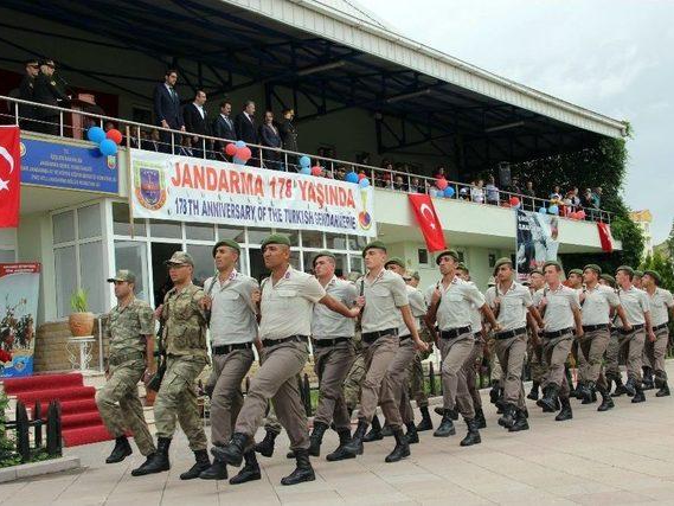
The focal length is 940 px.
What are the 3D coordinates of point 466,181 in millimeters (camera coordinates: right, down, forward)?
(5038, -2773, 36722)

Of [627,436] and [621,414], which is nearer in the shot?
[627,436]

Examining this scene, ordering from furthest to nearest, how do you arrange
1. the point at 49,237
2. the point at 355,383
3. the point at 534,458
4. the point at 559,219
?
the point at 559,219, the point at 49,237, the point at 355,383, the point at 534,458

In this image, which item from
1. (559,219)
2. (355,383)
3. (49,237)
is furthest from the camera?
(559,219)

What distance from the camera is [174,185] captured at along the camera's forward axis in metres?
17.7

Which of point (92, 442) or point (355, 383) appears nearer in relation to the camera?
point (355, 383)

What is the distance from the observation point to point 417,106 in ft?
102

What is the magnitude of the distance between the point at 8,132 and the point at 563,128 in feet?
80.3

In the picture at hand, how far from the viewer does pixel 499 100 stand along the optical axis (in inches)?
1135

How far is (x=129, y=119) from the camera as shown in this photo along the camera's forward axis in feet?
74.0

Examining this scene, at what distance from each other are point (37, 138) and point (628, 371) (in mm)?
10101

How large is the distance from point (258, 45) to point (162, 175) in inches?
257

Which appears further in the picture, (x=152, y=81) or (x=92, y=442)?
(x=152, y=81)

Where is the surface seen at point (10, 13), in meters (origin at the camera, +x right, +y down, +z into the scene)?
(-6.86, -5.02, 19.75)

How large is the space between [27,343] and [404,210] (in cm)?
1160

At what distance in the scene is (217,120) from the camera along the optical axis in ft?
64.4

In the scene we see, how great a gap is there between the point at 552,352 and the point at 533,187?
2633 centimetres

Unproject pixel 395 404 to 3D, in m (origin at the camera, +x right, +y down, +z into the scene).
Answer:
(0.54, 1.42, 8.80)

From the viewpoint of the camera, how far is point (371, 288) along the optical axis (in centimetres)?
936

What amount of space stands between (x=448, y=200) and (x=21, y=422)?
1906 cm

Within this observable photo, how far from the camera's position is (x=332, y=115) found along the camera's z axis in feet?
99.7

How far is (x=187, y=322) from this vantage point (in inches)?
342

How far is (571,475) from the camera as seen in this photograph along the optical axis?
7.18 m
